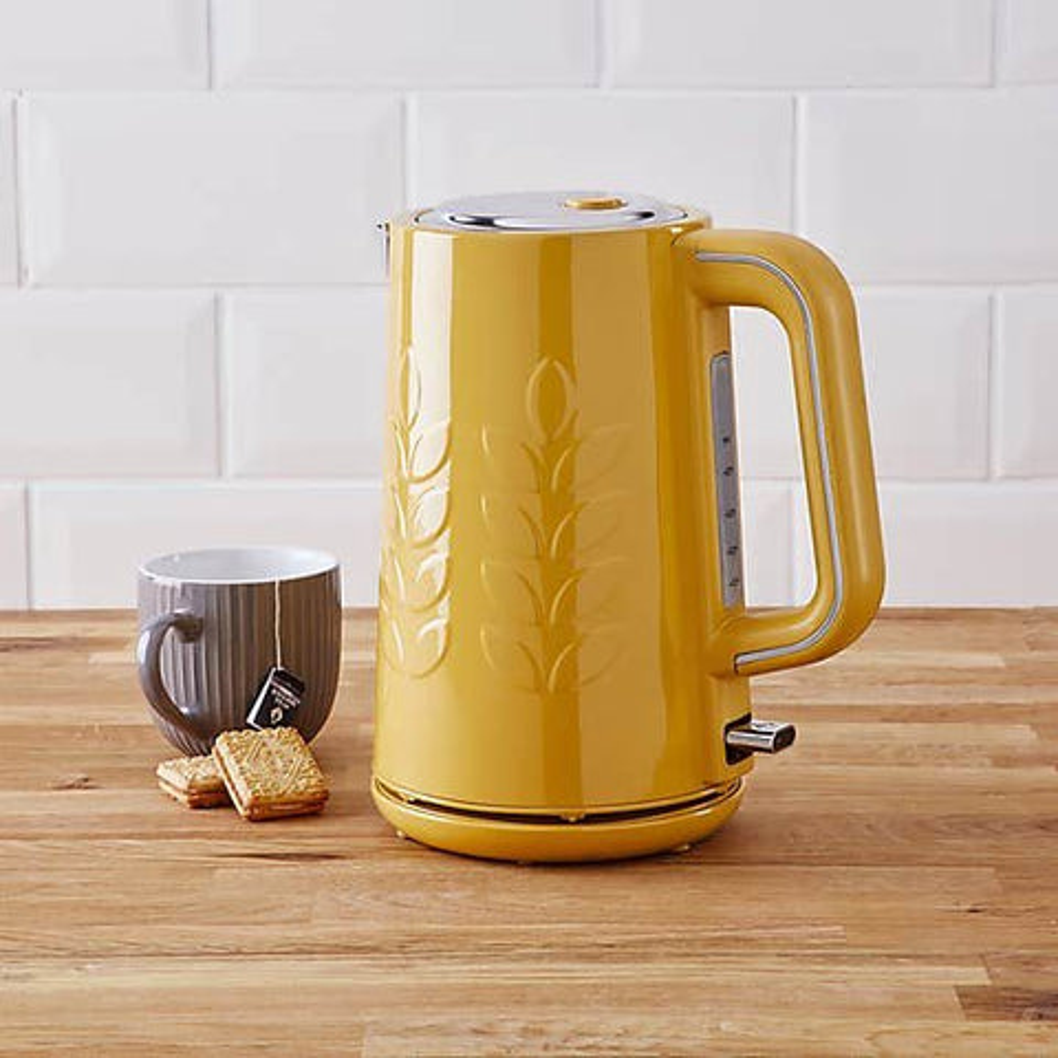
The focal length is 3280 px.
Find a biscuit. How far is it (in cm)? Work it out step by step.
Pixel: (270, 774)
Edge pixels: (214, 743), (325, 803)
Apparent size = √((325 − 214)² + (803 − 743)²) = 126 px
Real size ≈ 4.8 cm
Distance from the camera = focal length × real size ÷ apparent size = 3280 × 4.8 ÷ 126 = 125.0 cm
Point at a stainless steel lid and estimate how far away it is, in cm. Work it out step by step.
Pixel: (549, 212)
Edge pixels: (415, 219), (684, 210)
Apparent size = √((684 − 415)² + (219 − 210)²) = 269 px
Real size ≈ 9.8 cm
Distance from the camera = focal length × real size ÷ apparent size = 3280 × 9.8 ÷ 269 = 119.5 cm
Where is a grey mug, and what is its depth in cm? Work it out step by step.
Pixel: (236, 638)
Edge pixels: (139, 682), (340, 587)
Apparent size = √((340 − 139)² + (682 − 587)²) = 222 px
Real size ≈ 8.8 cm
Distance from the camera = focal length × real size ÷ apparent size = 3280 × 8.8 ÷ 222 = 130.0 cm
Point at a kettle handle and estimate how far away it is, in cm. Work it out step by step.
Pixel: (821, 437)
Edge pixels: (776, 234), (829, 653)
Apparent size = √((829 − 776)² + (653 − 234)²) = 422 px
Real size ≈ 14.9 cm
Distance from the camera = focal length × real size ÷ apparent size = 3280 × 14.9 ÷ 422 = 115.8 cm
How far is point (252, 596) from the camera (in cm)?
129.1
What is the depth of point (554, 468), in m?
1.166
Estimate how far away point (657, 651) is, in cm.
118.1
